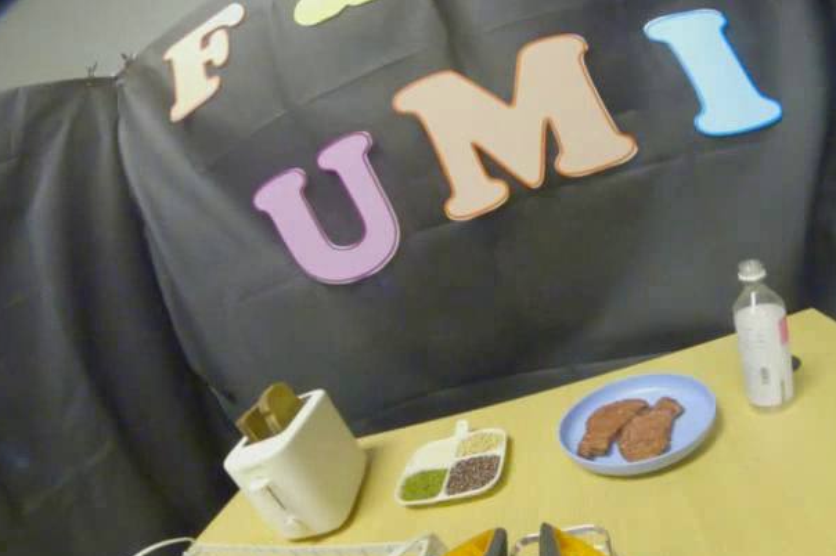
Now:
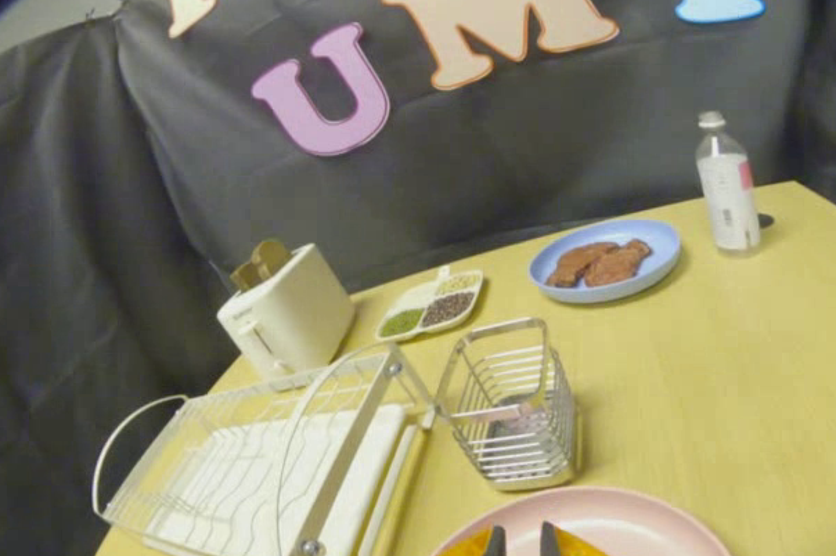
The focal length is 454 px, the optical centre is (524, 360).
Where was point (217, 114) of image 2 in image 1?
[219, 221]
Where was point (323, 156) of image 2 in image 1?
[330, 284]
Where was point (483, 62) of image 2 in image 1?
[499, 189]
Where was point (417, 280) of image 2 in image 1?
[433, 431]
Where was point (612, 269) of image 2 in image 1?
[646, 435]
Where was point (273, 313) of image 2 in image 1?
[285, 471]
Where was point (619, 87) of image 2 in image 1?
[638, 214]
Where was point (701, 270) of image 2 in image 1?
[736, 431]
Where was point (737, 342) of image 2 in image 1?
[783, 513]
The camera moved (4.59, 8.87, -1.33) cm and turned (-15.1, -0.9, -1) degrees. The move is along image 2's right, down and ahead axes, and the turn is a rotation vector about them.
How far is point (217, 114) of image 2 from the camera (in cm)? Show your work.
Match in image 1: (219, 221)
Lens distortion: too large to triangulate
Depth by eye ≈ 70.3 cm
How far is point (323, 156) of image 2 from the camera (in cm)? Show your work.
Match in image 1: (330, 284)
Lens distortion: too large to triangulate
Depth by eye ≈ 79.4 cm
